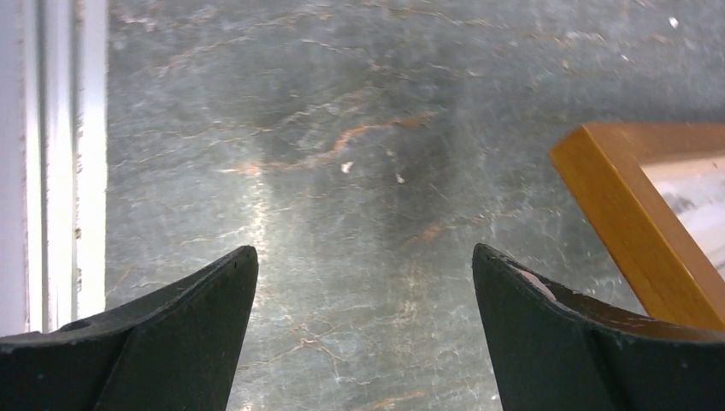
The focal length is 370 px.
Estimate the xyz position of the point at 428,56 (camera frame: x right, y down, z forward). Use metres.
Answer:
(0.050, -0.123, 0.303)

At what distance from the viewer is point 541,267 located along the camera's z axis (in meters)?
0.36

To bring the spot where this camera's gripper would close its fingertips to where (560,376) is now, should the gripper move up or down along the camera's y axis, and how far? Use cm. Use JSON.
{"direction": "down", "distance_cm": 1.9}

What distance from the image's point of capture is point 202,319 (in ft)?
0.33

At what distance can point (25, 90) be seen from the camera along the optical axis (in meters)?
0.26

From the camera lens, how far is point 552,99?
12.94 inches

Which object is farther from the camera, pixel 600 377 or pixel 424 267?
pixel 424 267

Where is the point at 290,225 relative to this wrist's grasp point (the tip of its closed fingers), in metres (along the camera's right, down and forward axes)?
(-0.064, -0.003, 0.164)

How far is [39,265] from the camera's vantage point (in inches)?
11.26

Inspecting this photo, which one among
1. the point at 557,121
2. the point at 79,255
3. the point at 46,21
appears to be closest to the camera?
the point at 46,21

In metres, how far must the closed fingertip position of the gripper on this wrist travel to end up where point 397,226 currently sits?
0.18

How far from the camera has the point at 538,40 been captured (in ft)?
1.04

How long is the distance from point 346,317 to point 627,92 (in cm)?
33.3

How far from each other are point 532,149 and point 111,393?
0.34 metres

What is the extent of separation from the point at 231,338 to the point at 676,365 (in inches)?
4.46

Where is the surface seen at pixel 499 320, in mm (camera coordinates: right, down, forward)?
(42, 36, 117)

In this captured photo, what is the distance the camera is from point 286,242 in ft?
1.04

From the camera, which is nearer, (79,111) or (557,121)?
(79,111)

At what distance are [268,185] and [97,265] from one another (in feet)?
0.49

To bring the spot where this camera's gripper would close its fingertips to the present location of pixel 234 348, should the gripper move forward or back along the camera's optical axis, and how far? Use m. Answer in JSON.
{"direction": "back", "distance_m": 0.026}

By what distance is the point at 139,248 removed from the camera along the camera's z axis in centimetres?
29.7

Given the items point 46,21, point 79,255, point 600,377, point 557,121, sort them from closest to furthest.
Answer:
point 600,377, point 46,21, point 79,255, point 557,121

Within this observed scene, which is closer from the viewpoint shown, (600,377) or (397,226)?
(600,377)

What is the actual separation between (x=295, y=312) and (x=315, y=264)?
48mm

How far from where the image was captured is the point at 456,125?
0.32 meters

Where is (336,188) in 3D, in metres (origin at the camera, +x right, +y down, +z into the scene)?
(-0.027, -0.015, 0.313)

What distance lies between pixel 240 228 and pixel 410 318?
0.18 meters
